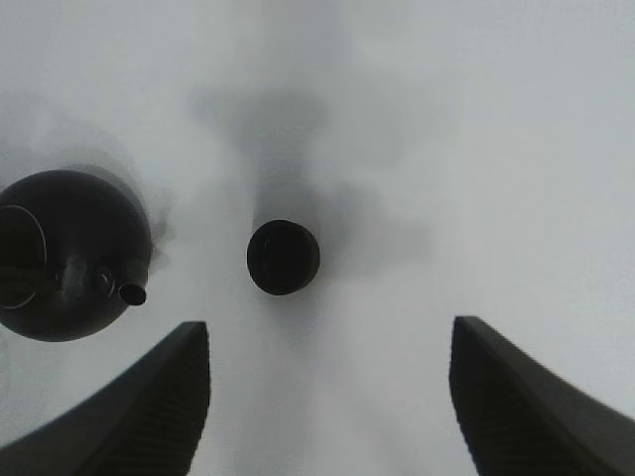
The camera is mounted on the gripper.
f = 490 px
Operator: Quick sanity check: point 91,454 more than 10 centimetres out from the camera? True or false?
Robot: False
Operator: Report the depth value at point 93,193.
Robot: 34.1 centimetres
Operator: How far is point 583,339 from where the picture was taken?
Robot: 29.3 centimetres
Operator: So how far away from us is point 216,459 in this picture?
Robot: 37.4 centimetres
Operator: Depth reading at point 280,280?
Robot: 34.2 centimetres
